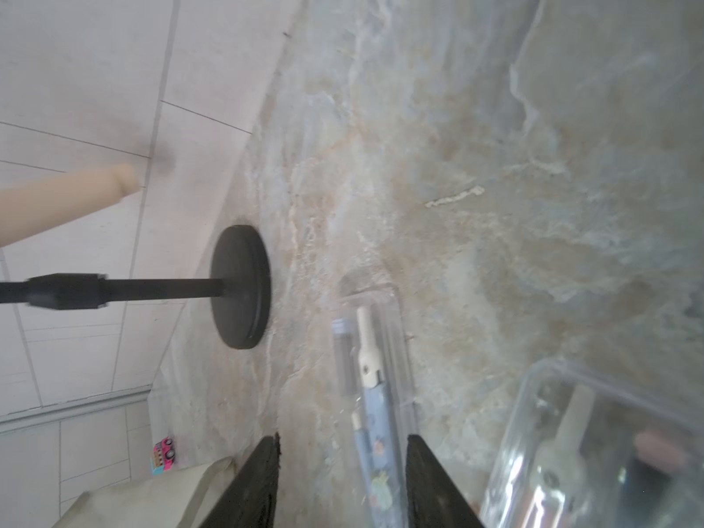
camera-to-spot at pixel (2, 346) distance: 41.3 cm.
more distant of the spot at pixel (456, 292) / the spot at pixel (7, 104): The spot at pixel (7, 104).
deeper object, the spot at pixel (348, 27) vs the spot at pixel (514, 490): The spot at pixel (348, 27).
real distance the spot at pixel (473, 424) to the spot at pixel (456, 292): 5.3 cm.
3D dist the spot at pixel (7, 104) to the spot at pixel (18, 25): 5.9 cm.
depth margin the spot at pixel (18, 25) over the spot at pixel (473, 424): 6.6 cm.
Euclidean the spot at pixel (348, 27)–the spot at pixel (2, 346): 61.6 cm.
